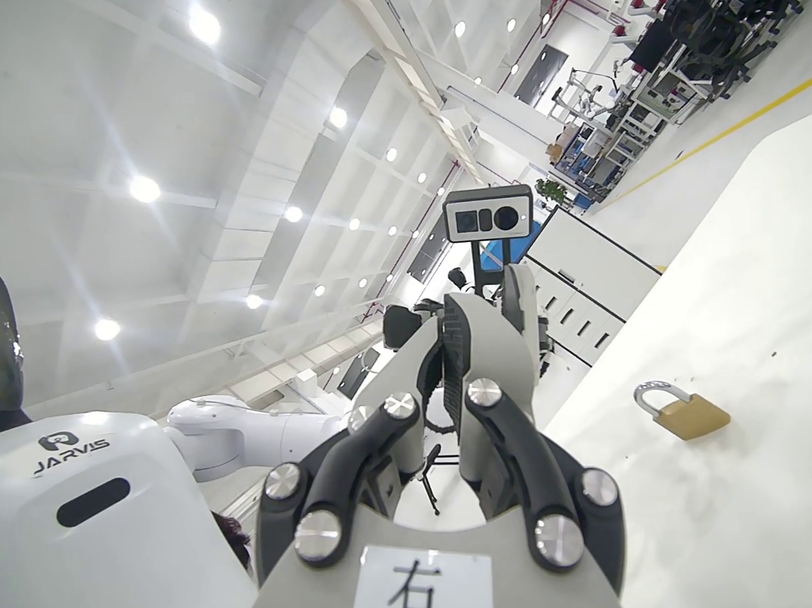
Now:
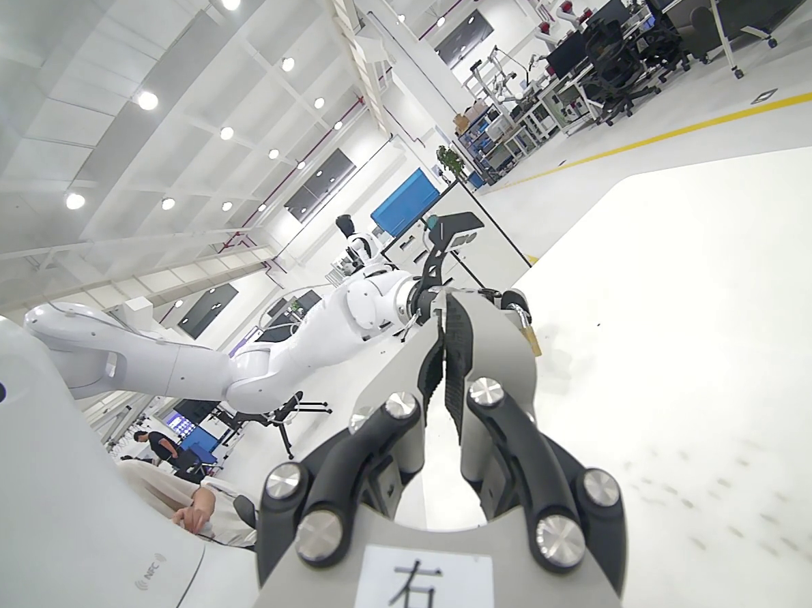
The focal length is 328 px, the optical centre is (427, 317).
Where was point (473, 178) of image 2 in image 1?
[580, 200]
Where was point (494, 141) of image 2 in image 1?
[594, 157]
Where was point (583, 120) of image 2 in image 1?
[692, 103]
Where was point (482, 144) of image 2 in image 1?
[581, 164]
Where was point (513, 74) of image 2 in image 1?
[598, 87]
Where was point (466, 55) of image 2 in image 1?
[546, 89]
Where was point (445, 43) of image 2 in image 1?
[523, 86]
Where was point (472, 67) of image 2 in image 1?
[554, 97]
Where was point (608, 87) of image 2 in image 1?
[711, 60]
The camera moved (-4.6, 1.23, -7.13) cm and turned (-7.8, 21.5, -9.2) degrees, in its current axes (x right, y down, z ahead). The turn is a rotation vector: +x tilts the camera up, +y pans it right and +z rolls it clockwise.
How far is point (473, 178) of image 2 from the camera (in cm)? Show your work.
Same point in image 1: (580, 200)
Lens distortion: small
Corrected for the turn = (580, 200) rotated by (7.8, -21.5, 9.2) degrees = (470, 178)
Shift in x = 470 - 473 = -3 px, too small to triangulate
Depth by eye ~ 631.5 cm
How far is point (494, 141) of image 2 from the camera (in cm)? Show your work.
Same point in image 1: (594, 157)
Lens distortion: small
Corrected for the turn = (594, 157) rotated by (7.8, -21.5, 9.2) degrees = (490, 140)
Shift in x = 490 - 494 = -4 px, too small to triangulate
Depth by eye ~ 589.4 cm
